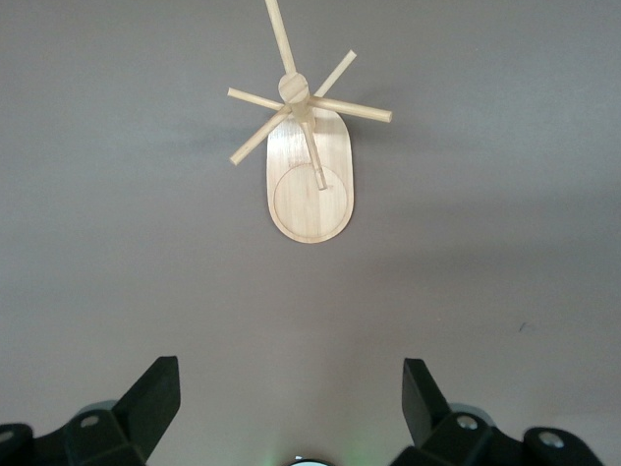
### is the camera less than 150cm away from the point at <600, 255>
yes

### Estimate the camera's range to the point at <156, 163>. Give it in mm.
The point at <156, 163> sits about 619mm away.

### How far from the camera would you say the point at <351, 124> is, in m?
Roughly 0.600m.

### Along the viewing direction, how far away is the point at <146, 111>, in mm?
Depth: 605mm.

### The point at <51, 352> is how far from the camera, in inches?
About 26.9in from the camera.

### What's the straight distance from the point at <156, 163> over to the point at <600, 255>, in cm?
I'd say 74.5cm.

